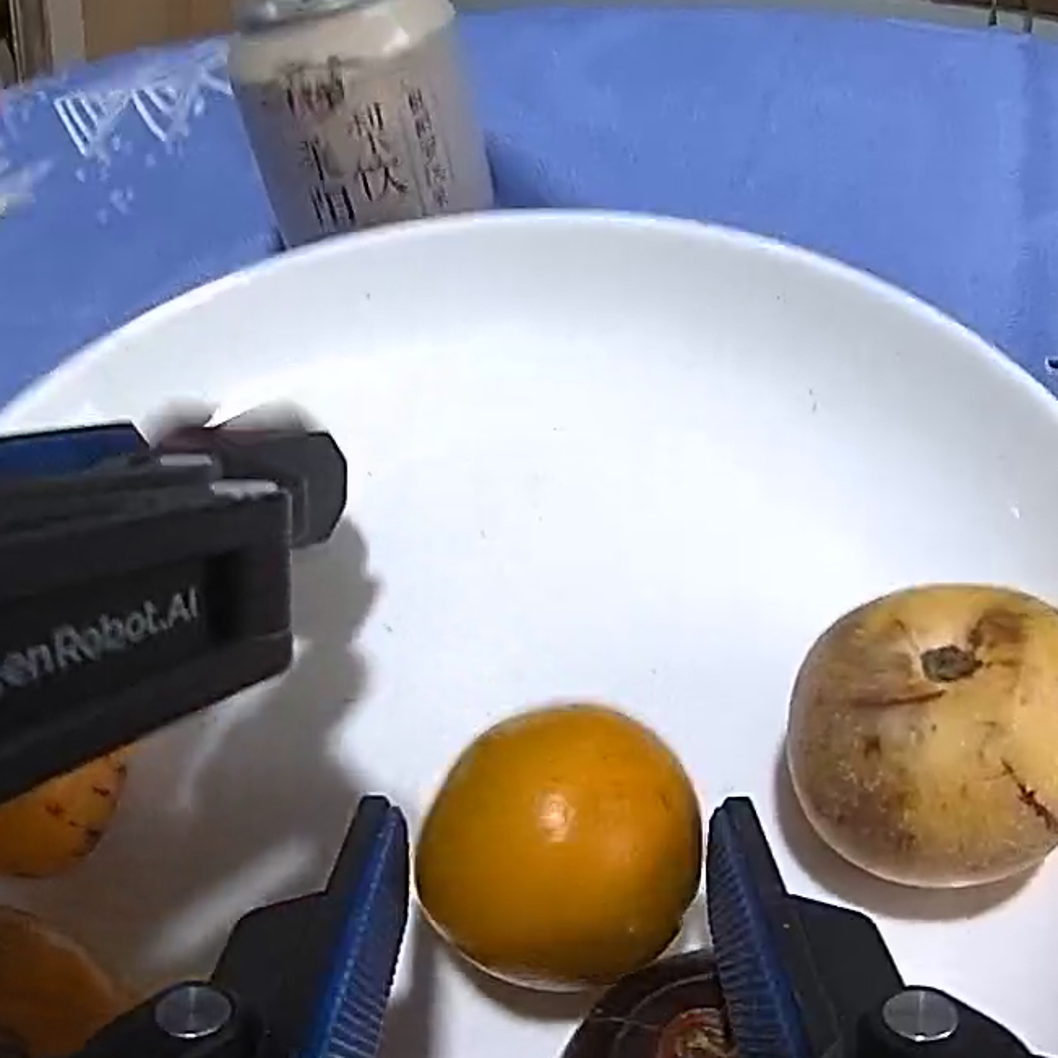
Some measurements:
Q: Is the breadth of the bright orange round fruit smaller than 20 mm? Answer in JSON.
A: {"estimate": false}
